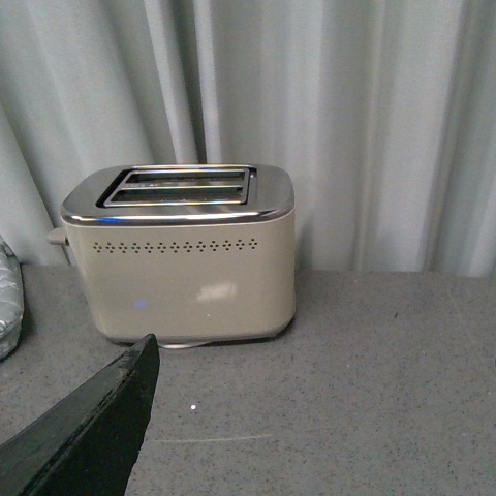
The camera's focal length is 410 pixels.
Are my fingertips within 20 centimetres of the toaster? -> No.
